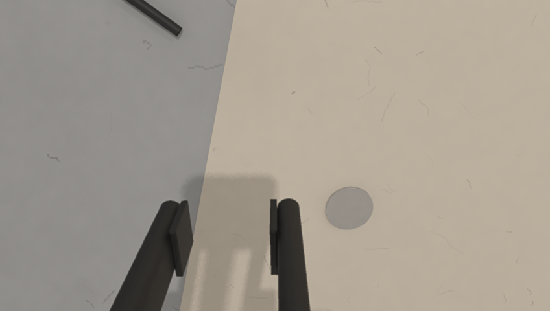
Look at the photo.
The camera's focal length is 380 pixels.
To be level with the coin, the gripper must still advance 0.076 m.
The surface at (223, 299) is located 0.127 m from the end effector's fingertips.
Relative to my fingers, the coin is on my right.
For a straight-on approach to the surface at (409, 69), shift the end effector 0.076 m to the right and 0.026 m up.
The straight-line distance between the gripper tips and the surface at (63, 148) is 0.116 m.
